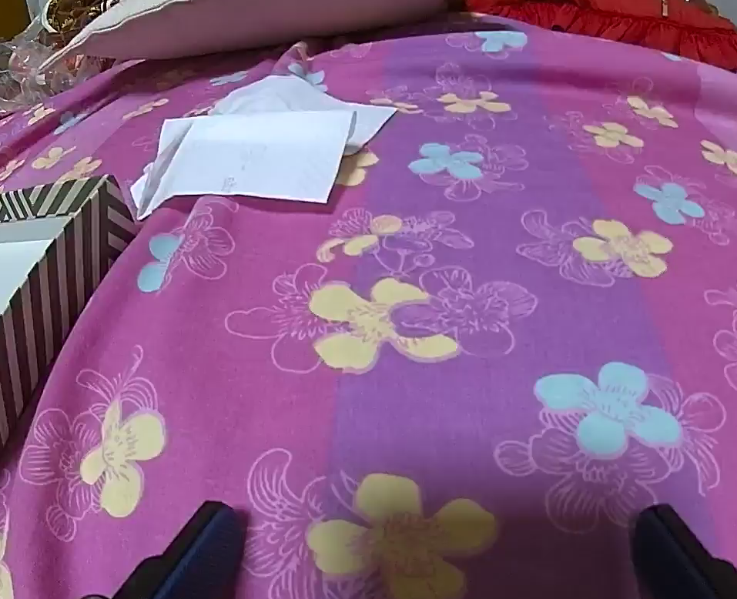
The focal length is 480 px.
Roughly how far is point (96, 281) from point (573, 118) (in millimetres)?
277

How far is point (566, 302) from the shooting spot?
6.05 inches

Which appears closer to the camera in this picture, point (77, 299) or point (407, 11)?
point (77, 299)

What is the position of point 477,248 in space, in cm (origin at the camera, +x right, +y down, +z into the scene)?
(4.1, -2.0, 17.7)

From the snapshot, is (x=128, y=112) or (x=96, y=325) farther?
(x=128, y=112)

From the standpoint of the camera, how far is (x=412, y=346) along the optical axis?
0.15 meters

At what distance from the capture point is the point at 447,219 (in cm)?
19.2

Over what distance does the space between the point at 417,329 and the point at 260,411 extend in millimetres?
56

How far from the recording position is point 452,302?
158mm

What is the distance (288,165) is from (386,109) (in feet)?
0.33

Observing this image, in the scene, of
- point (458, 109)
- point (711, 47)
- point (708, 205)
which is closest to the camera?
point (708, 205)

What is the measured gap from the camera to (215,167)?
216 mm

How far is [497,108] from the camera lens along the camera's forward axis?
0.905ft

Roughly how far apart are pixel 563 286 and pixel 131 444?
15.5 centimetres

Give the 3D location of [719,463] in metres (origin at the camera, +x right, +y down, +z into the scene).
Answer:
(0.102, 0.045, 0.103)

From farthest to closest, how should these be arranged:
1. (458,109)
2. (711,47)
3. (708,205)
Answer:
(711,47) → (458,109) → (708,205)

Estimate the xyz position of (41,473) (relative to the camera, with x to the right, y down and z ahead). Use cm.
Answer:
(-11.1, 5.1, 12.2)

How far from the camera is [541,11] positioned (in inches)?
16.97

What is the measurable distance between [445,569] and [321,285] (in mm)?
106

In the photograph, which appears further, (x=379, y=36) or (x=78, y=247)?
(x=379, y=36)

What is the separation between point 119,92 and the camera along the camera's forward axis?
43.3 cm

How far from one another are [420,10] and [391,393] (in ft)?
1.31

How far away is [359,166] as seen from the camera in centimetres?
23.0
